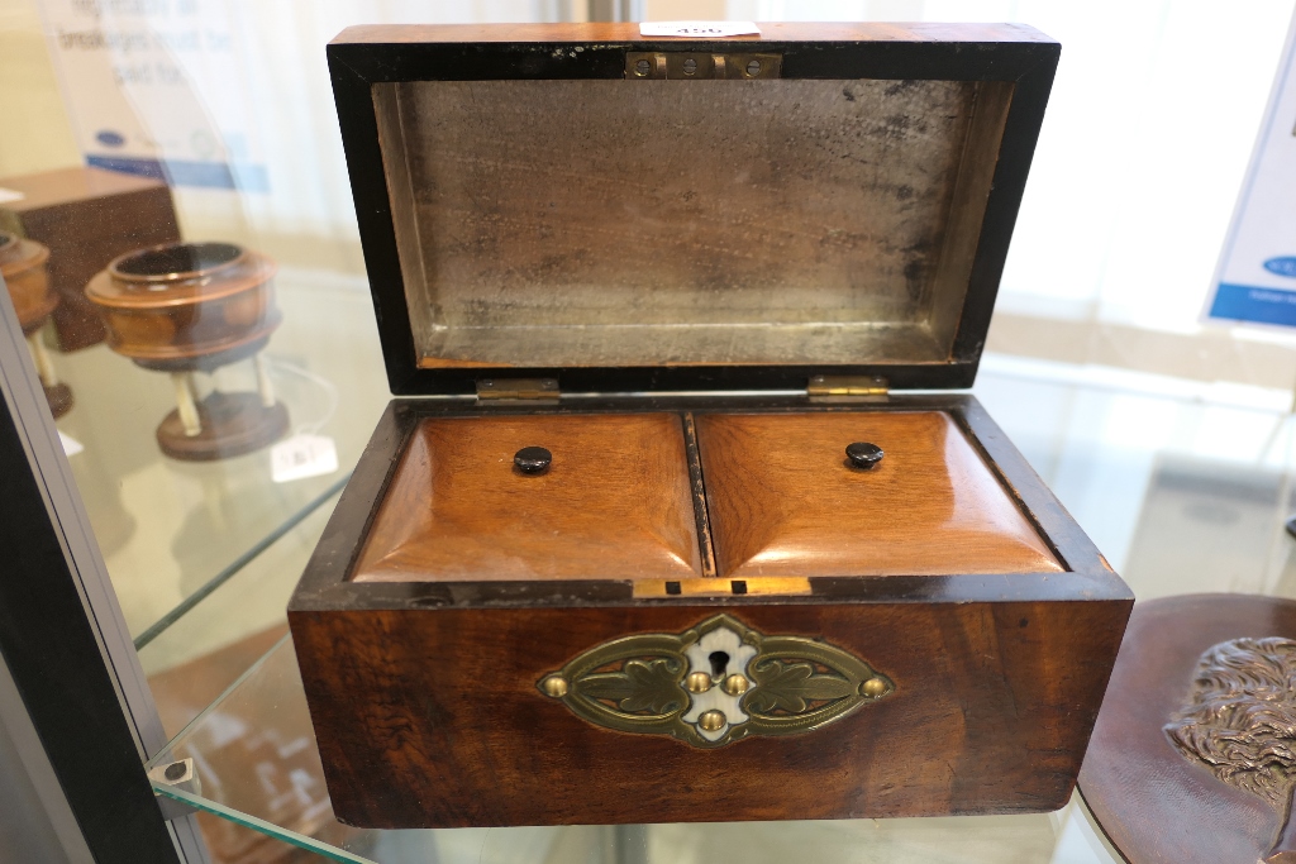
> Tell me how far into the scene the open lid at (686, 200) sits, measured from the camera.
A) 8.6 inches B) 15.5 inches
B
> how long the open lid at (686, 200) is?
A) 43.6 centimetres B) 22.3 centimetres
B
